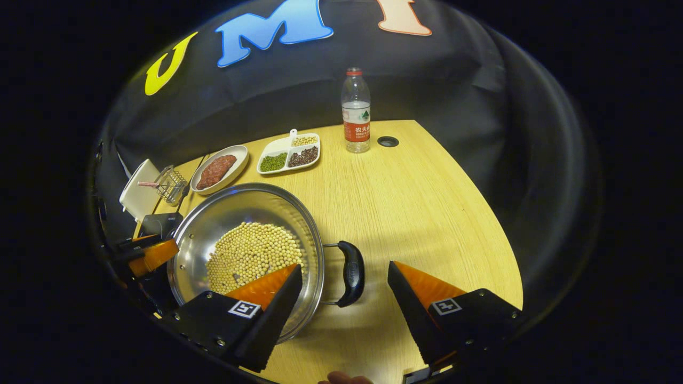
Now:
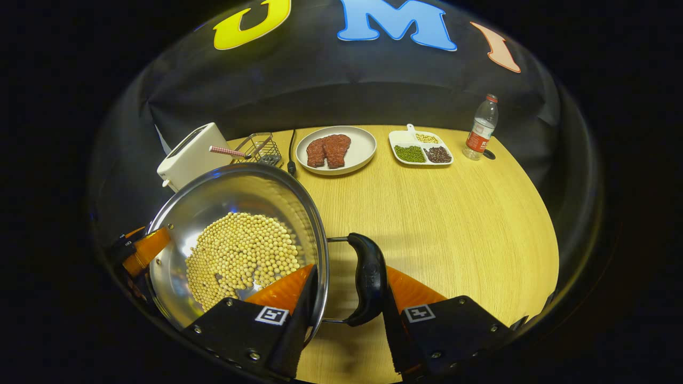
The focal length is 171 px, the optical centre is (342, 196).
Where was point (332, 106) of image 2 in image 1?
[226, 129]
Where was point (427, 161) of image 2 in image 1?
[284, 167]
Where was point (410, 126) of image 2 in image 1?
[293, 131]
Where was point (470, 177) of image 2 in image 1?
[339, 176]
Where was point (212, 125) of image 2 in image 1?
[147, 161]
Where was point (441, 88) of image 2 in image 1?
[319, 82]
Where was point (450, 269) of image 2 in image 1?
hidden
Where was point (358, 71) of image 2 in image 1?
[236, 92]
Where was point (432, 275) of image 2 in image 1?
hidden
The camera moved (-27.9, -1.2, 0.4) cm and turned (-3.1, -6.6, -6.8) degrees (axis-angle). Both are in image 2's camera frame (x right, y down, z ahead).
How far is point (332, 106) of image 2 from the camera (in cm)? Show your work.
Match in image 1: (226, 129)
Lens distortion: too large to triangulate
Depth ≈ 46.5 cm
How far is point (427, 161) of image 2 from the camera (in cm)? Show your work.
Match in image 1: (284, 167)
Lens distortion: too large to triangulate
Depth ≈ 36.6 cm
